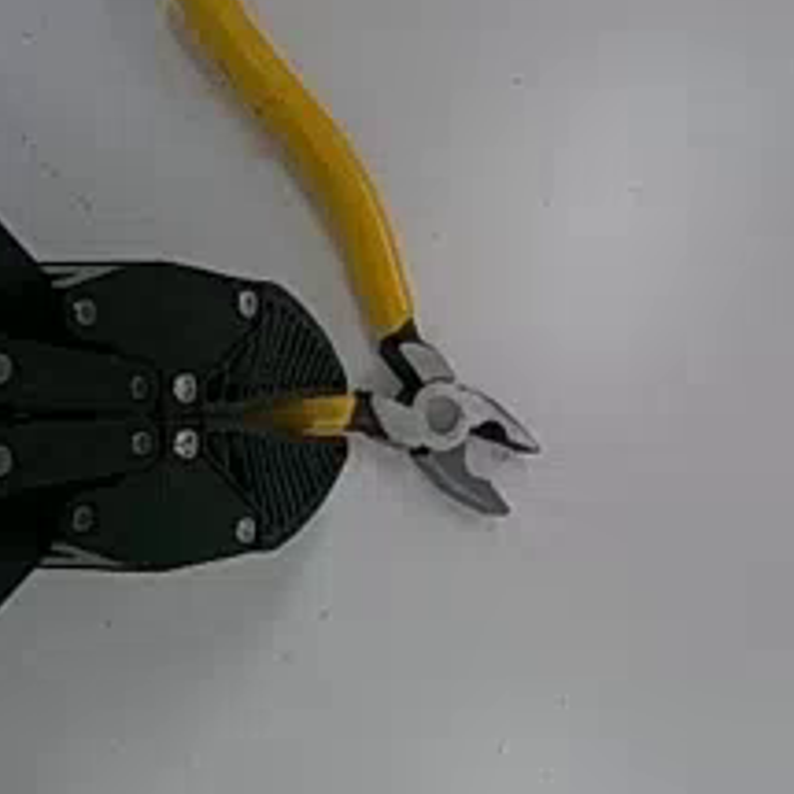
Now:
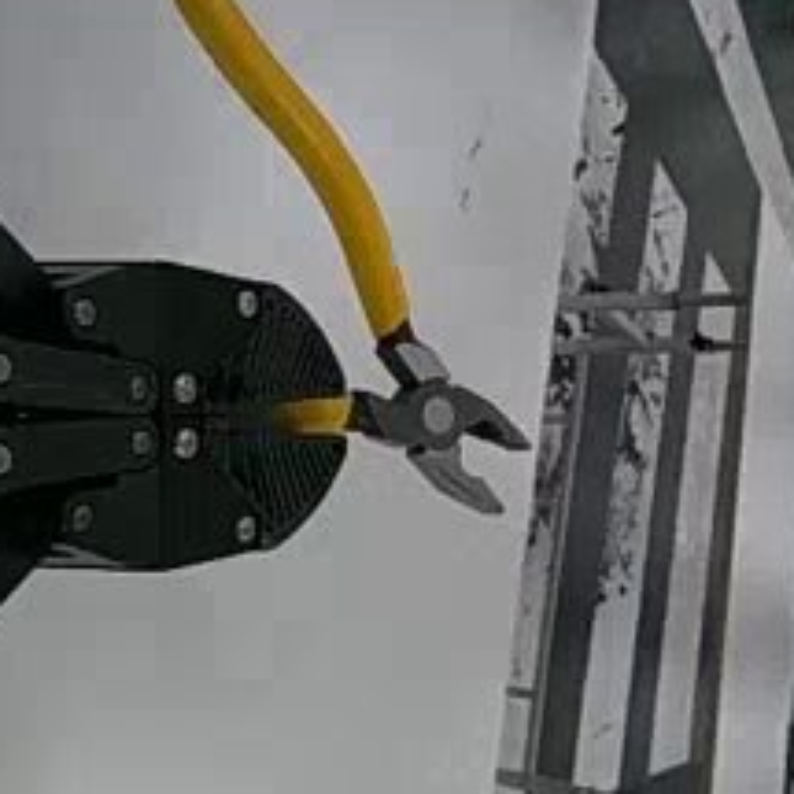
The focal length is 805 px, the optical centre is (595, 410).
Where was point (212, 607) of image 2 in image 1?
[612, 628]
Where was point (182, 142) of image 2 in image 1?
[524, 77]
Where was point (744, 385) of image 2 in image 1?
out of view
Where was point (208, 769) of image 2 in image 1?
out of view
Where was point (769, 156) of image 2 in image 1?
out of view
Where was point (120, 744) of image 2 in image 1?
out of view
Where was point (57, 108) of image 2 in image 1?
[394, 51]
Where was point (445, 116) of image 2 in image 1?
out of view
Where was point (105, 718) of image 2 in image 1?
[514, 763]
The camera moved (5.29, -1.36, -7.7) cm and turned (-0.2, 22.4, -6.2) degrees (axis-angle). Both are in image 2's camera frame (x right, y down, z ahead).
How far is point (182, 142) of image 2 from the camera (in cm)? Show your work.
Match in image 1: (524, 77)
Lens distortion: small
With the camera's turn undone = (524, 77) rotated by (0.2, -22.4, 6.2) degrees = (221, 11)
Disparity in y = 11 - 142 = -131 px
Pixels from centre = 11 - 410 = -399 px
Depth = (focal length * move down - pixels from centre * move ahead) / disparity = (805 * (-1.36) - (-399) * (-7.7)) / (-131) = (-1094.8 - 3072.3) / (-131) = -4167.1 / (-131) = 31.8 cm
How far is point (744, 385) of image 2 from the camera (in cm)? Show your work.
Match in image 1: out of view, so can't triangulate
Depth by eye ~ 124.1 cm
